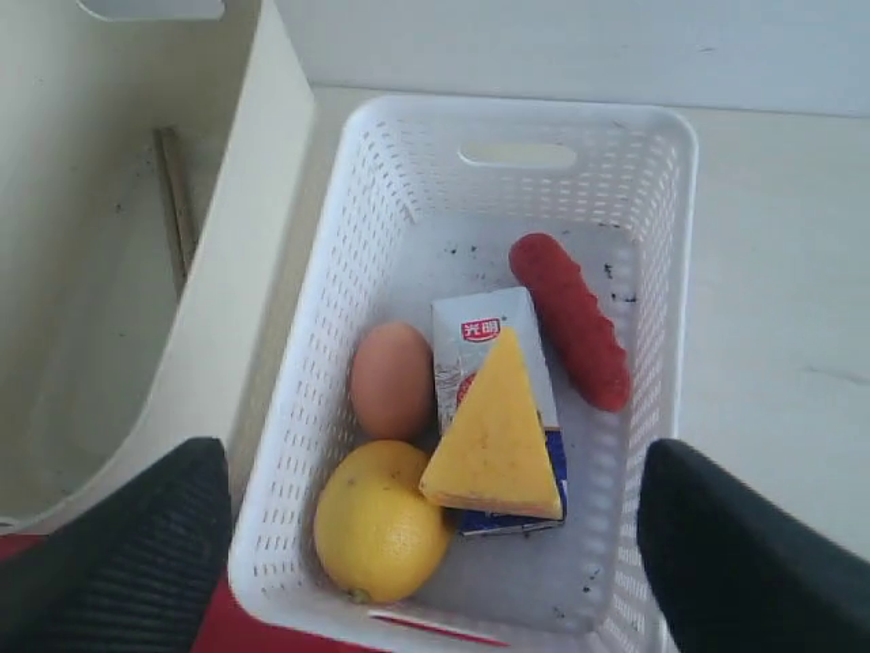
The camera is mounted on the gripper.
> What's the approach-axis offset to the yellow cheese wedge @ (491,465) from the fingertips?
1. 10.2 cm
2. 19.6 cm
1.
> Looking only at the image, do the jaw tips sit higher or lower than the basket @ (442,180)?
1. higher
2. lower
2.
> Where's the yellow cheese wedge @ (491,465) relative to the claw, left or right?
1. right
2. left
1.
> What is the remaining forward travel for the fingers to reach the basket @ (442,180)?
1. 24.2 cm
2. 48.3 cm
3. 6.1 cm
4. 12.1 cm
1.
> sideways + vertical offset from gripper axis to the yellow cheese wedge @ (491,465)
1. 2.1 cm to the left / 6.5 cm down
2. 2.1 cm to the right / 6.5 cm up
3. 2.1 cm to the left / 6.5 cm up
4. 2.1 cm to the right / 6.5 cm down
4.
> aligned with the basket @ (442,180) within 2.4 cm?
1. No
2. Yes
2.
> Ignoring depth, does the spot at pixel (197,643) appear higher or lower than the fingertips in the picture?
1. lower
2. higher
1.
